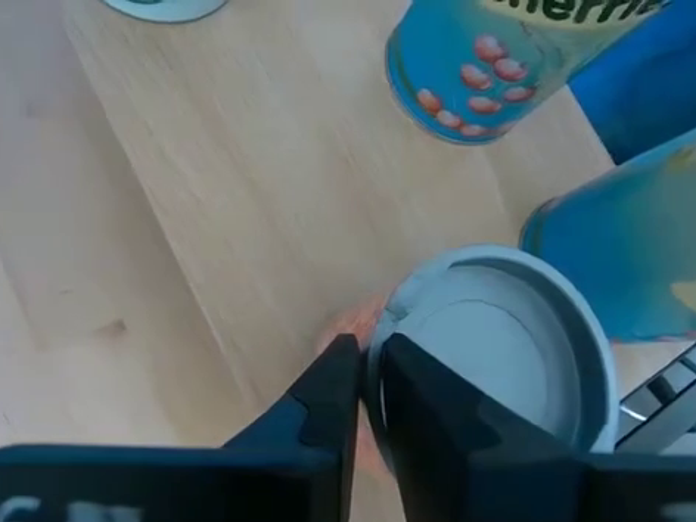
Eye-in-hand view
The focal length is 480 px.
The axial distance from the jaws to the blue can at pixel (475,67) is 7.8 centimeters.
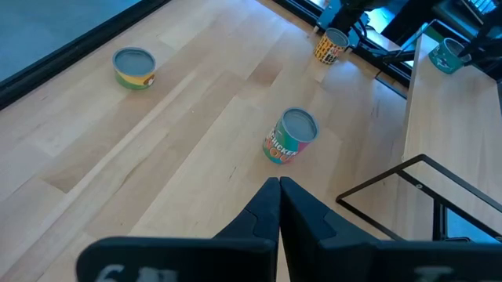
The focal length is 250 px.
The axial distance from the jaws to the red-labelled can is 27.0 centimeters.
